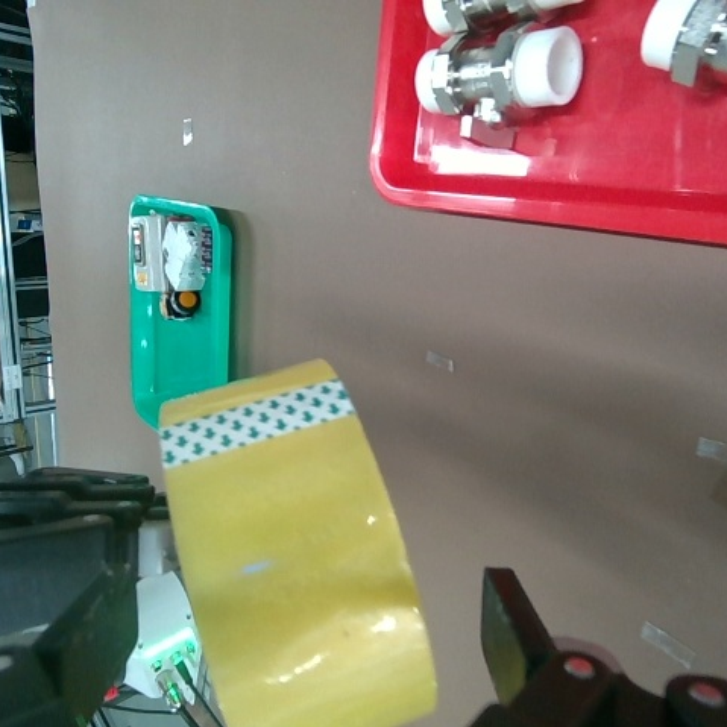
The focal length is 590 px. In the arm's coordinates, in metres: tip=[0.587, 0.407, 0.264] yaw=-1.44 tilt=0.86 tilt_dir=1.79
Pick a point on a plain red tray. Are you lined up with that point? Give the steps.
Plain red tray: pixel (648, 155)
Spot straight below the gripper: (683, 410)
Gap right in the picture ≈ -0.029 m
Gap up in the picture ≈ 0.144 m
Picture right, in the arm's axes = (cos(yaw), sin(yaw)) = (cos(-1.44), sin(-1.44)) = (0.130, -0.991)
Picture up, in the arm's axes = (-sin(yaw), cos(yaw)) = (0.991, 0.130)
Move = gap right · picture right + gap up · picture up = -0.029 · (0.130, -0.991) + 0.144 · (0.991, 0.130) = (0.139, 0.047) m
New position = tip + move = (0.587, 0.407) + (0.139, 0.047) = (0.726, 0.454) m
Distance to move = √(0.139² + 0.047²) = 0.147 m
Lined up (within 0.02 m)? 0.147 ≥ 0.02, so no
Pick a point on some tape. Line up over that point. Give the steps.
Tape: pixel (287, 538)
Spot straight below the gripper: (683, 410)
Gap right in the picture ≈ 0.025 m (as if seen from straight overhead; perspective puts the point's pixel left of the landing spot)
Gap up in the picture ≈ 0.032 m (as if seen from straight overhead; perspective puts the point's pixel below the landing spot)
Picture right, in the arm's axes = (cos(yaw), sin(yaw)) = (cos(-1.44), sin(-1.44)) = (0.130, -0.991)
Picture up, in the arm's axes = (-sin(yaw), cos(yaw)) = (0.991, 0.130)
Move = gap right · picture right + gap up · picture up = 0.025 · (0.130, -0.991) + 0.032 · (0.991, 0.130) = (0.035, -0.021) m
New position = tip + move = (0.587, 0.407) + (0.035, -0.021) = (0.622, 0.386) m
Distance to move = √(0.035² + (-0.021)²) = 0.041 m
Lined up before the move (within 0.02 m)? 0.041 ≥ 0.02, so no
